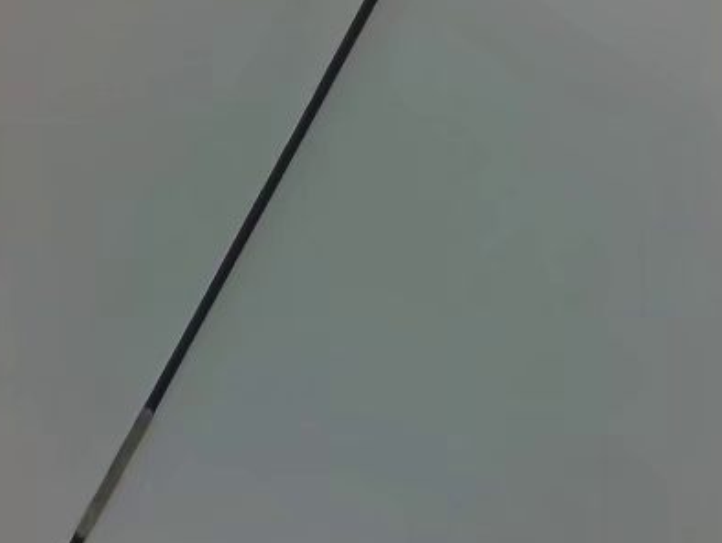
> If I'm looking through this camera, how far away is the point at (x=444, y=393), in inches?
15 inches
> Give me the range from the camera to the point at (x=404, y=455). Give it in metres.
0.38 metres
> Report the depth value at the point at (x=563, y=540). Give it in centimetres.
39 centimetres
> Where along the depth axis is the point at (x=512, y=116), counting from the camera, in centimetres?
39 centimetres
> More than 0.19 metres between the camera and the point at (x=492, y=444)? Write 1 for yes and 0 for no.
1
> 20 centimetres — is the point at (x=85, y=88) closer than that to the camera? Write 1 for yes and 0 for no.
0
